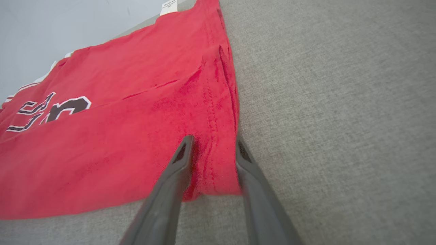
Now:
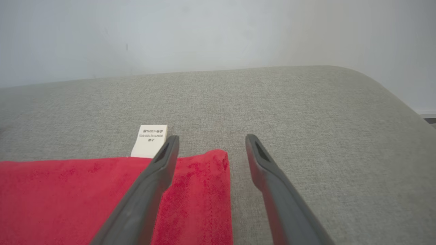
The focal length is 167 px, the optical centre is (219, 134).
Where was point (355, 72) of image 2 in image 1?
out of view
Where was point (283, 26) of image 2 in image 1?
out of view
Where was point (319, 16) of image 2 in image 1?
out of view
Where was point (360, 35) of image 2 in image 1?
out of view
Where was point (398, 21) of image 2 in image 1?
out of view
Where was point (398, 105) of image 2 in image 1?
out of view
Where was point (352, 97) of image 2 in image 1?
out of view
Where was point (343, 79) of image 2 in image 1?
out of view
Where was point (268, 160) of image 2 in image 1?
on the gripper
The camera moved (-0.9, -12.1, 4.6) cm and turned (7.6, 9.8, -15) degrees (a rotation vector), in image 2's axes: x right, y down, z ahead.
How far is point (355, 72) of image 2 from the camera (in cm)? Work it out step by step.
In image 1: out of view, so can't triangulate
Depth by eye ≈ 27.6 cm
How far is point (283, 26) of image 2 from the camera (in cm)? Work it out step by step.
In image 1: out of view, so can't triangulate
Depth by eye ≈ 35.6 cm
